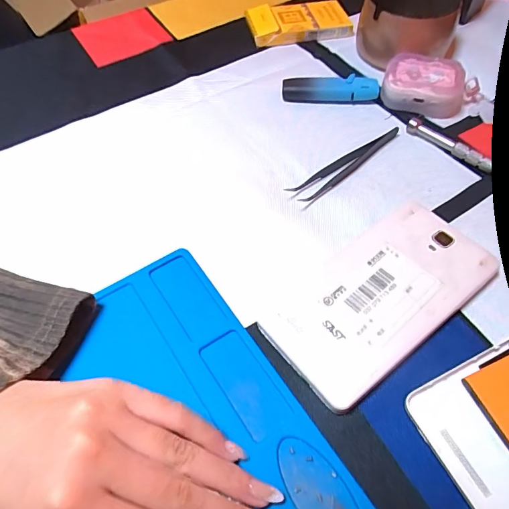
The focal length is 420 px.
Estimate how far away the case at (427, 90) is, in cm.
35.7
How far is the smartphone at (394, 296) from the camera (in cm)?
25.1
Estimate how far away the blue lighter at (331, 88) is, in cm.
36.7
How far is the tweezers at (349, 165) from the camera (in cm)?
32.0
